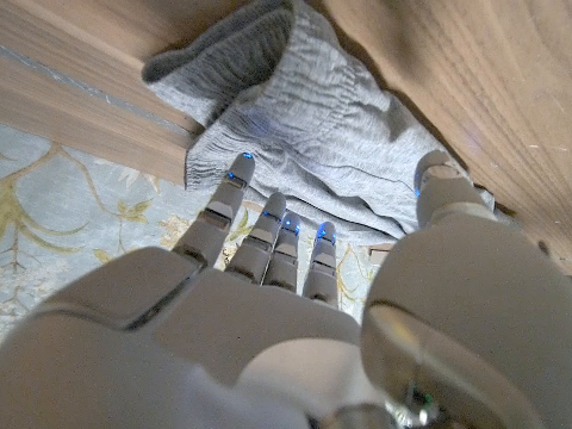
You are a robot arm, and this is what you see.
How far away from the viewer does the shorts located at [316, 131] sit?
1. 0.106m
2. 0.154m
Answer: 2
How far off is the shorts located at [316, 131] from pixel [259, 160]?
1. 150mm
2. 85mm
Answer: 2
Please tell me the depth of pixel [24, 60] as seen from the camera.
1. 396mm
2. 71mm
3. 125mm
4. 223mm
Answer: 4
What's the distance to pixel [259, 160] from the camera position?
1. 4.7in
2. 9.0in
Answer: 2
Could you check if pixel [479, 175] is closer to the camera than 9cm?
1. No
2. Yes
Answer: 1
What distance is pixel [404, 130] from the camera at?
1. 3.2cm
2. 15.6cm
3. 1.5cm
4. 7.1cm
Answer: 2
